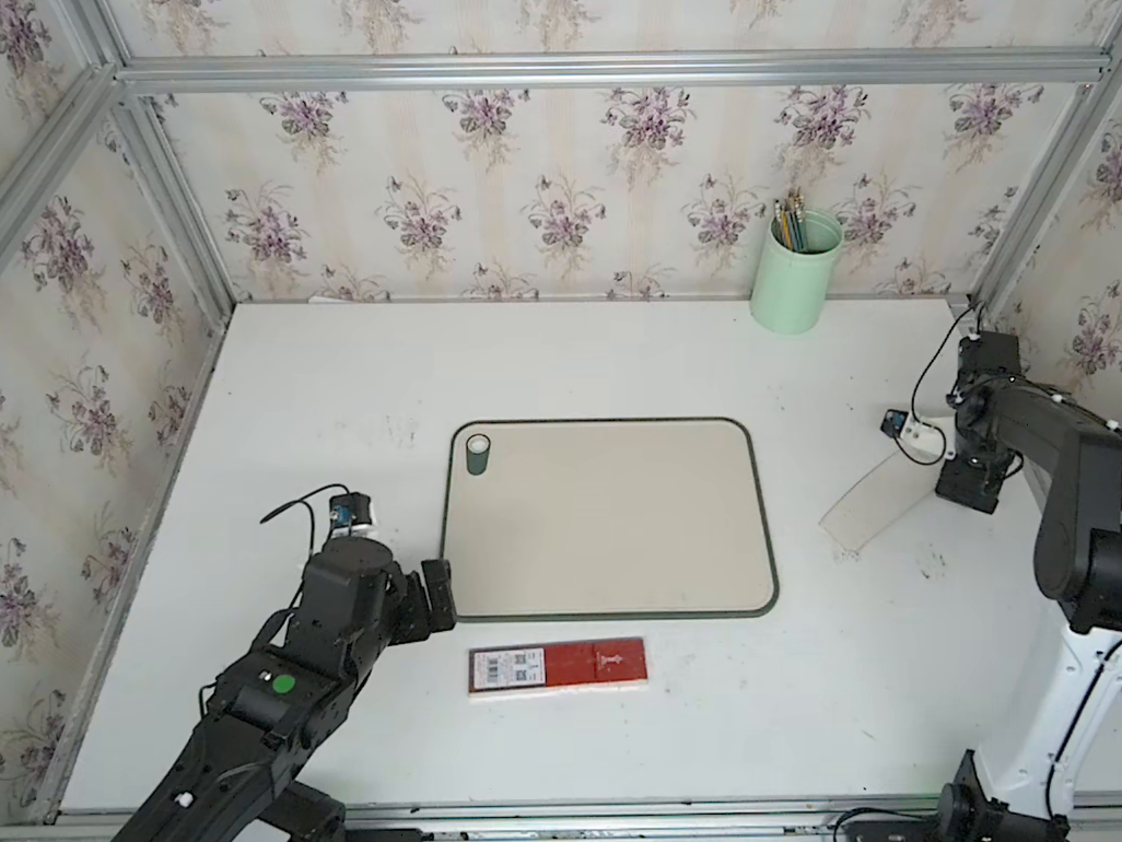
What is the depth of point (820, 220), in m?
1.150
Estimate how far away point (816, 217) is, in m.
1.146
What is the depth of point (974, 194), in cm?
113.9
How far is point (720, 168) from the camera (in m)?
1.114
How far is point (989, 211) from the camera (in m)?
1.167
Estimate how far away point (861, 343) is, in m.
1.266
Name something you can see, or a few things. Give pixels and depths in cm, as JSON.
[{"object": "pencils in cup", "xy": [787, 224], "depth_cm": 111.0}, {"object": "green pencil cup", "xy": [790, 292], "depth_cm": 114.4}]
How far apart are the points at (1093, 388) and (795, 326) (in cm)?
39.3
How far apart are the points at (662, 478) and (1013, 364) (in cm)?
41.9
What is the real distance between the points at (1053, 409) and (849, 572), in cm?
34.8
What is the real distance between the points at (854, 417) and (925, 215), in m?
0.324
